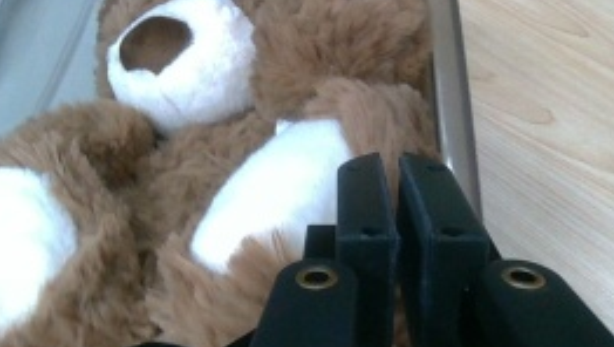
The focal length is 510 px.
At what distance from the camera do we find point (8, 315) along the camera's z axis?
129mm

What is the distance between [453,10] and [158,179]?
0.11 metres

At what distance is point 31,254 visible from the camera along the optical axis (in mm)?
133

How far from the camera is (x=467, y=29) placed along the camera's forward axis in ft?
1.01

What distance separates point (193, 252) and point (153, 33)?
0.10 m

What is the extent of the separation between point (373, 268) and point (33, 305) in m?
0.10

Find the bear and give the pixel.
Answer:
[195, 59]

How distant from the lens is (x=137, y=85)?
18.7 cm

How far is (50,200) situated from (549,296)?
0.13m

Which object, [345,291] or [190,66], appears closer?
[345,291]

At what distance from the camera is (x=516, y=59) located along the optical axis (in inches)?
11.57

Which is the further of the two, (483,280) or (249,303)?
(249,303)

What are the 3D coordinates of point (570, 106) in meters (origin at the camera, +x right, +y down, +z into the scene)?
(0.148, -0.038, 0.277)

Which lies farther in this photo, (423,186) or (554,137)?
(554,137)

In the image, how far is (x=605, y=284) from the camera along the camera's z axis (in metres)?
0.23

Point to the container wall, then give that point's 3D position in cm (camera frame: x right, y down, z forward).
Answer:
(453, 71), at (4.4, -3.0, 14.9)

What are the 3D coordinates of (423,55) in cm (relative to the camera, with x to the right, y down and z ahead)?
(3.7, -3.7, 15.8)

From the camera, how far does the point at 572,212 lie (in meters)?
0.25

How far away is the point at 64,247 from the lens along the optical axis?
137 millimetres
